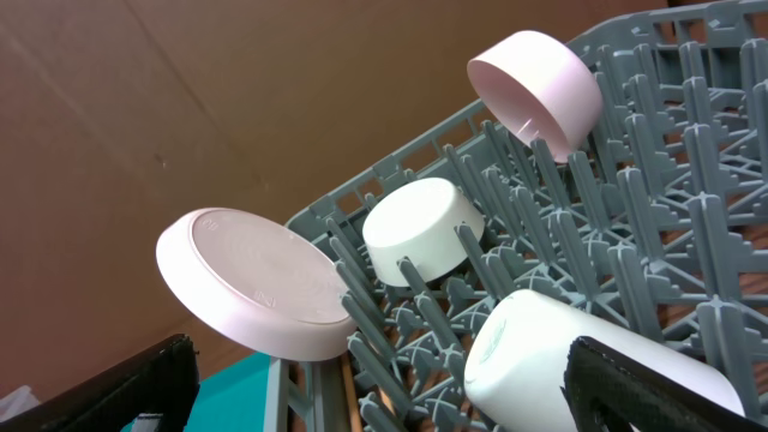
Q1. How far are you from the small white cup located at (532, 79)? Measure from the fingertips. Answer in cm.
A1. 25.1 cm

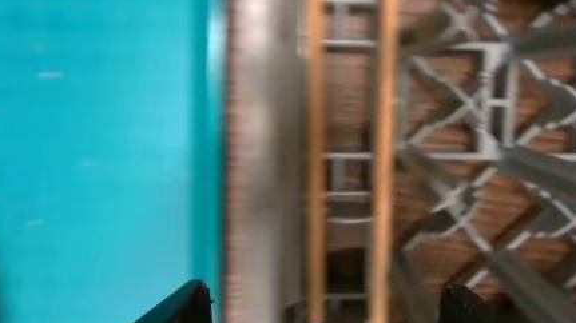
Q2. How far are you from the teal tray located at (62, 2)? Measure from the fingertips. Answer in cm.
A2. 19.6 cm

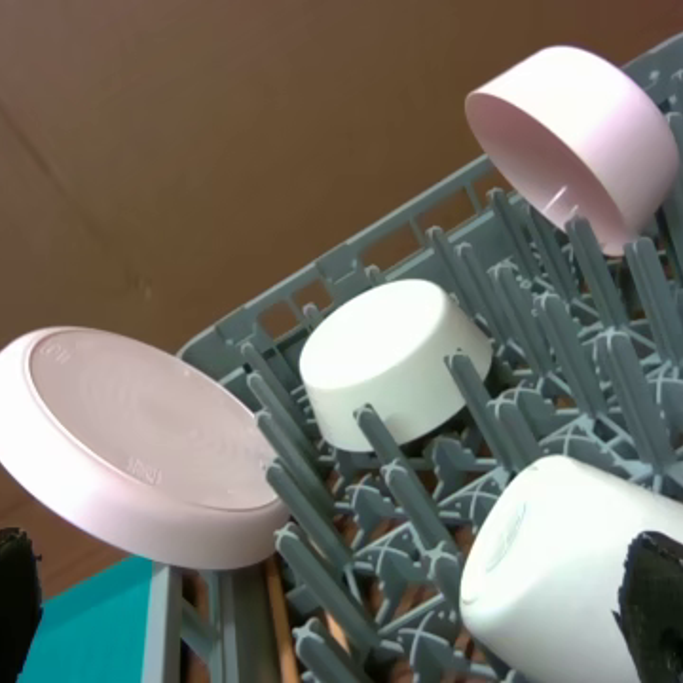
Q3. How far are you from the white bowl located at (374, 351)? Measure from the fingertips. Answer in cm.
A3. 25.4 cm

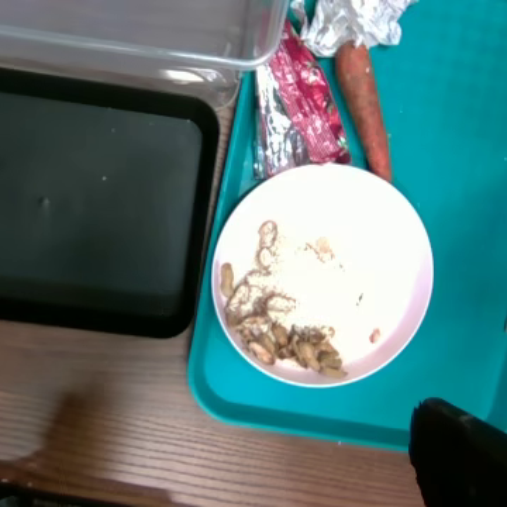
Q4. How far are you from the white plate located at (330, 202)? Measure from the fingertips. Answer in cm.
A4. 31.9 cm

